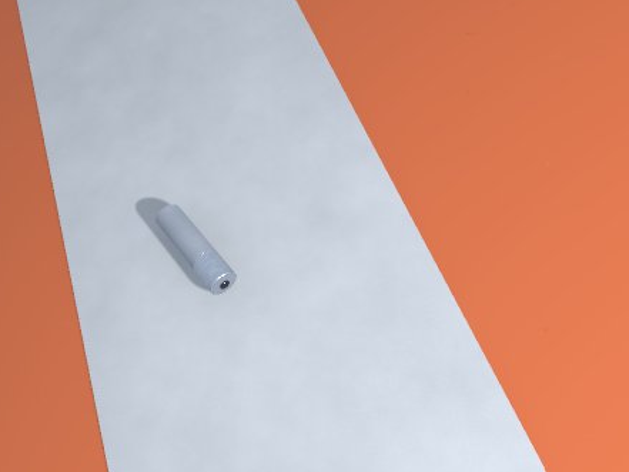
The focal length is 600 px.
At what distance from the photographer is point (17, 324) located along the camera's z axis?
1.263 ft

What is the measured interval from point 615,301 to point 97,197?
12.70 inches

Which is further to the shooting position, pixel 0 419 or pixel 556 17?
pixel 556 17

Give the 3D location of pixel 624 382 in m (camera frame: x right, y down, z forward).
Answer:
(0.147, 0.070, 0.300)

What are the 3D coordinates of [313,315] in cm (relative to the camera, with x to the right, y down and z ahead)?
(-0.1, 4.6, 34.4)

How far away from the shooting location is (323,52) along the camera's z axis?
41.9 cm

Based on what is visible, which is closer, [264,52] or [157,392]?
[157,392]

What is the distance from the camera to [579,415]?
29.8 centimetres

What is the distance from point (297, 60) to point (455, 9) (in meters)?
0.109

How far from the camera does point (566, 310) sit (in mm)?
318

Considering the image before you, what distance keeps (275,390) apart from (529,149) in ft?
0.655

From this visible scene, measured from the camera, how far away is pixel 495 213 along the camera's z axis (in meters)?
0.347

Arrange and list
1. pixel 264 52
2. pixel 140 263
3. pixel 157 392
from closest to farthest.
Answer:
pixel 157 392 < pixel 140 263 < pixel 264 52

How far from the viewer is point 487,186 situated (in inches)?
13.96

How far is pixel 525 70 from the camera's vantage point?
1.246 ft

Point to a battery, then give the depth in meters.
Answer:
[196, 250], 0.356 meters

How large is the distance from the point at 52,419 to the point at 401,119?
28.4cm

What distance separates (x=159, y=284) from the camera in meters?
0.373
